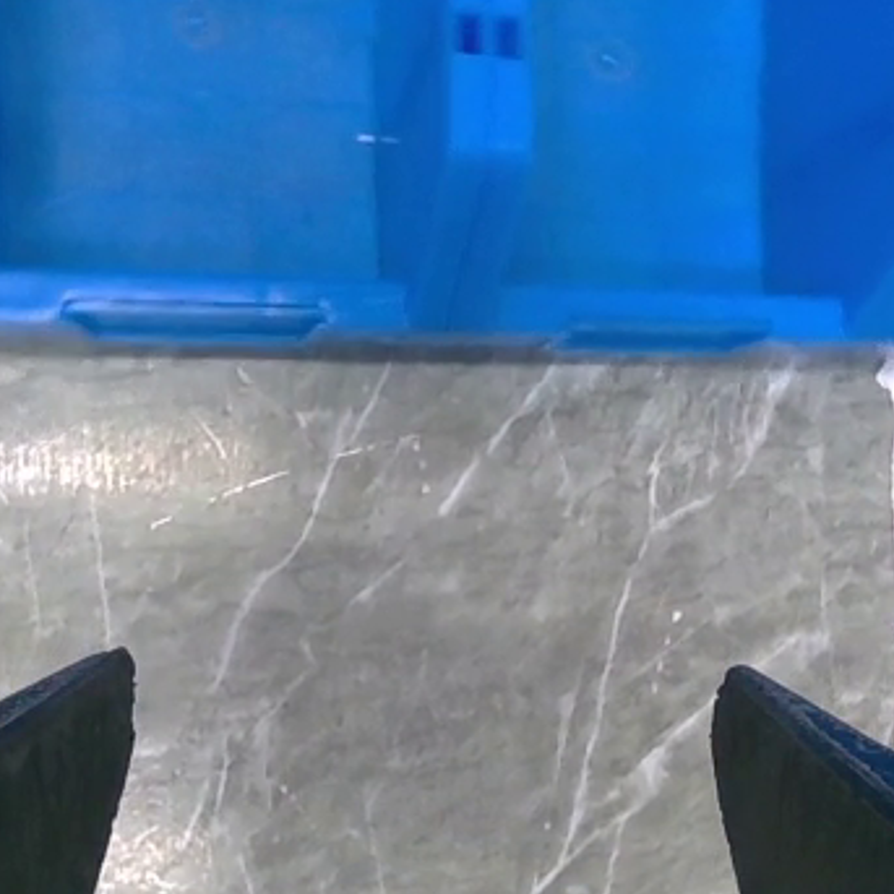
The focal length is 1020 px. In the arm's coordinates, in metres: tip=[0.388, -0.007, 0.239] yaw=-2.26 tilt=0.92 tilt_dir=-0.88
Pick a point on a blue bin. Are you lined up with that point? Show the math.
Blue bin: at (616, 139)
Where the gripper would land if it went straight down: (301, 613)
Gap right in the image ≈ 0.115 m
Gap up in the image ≈ 0.179 m
Image right, in the arm's axes = (cos(yaw), sin(yaw)) = (cos(-2.26), sin(-2.26)) = (-0.636, -0.772)
Image up, in the arm's axes = (-sin(yaw), cos(yaw)) = (0.772, -0.636)
Move = gap right · image right + gap up · image up = 0.115 · (-0.636, -0.772) + 0.179 · (0.772, -0.636) = (0.065, -0.203) m
Goal = tip + move = (0.388, -0.007) + (0.065, -0.203) = (0.453, -0.210) m
Length of the move = √(0.065² + (-0.203)²) = 0.213 m
Lined up (within 0.02 m)? 0.213 ≥ 0.02, so no
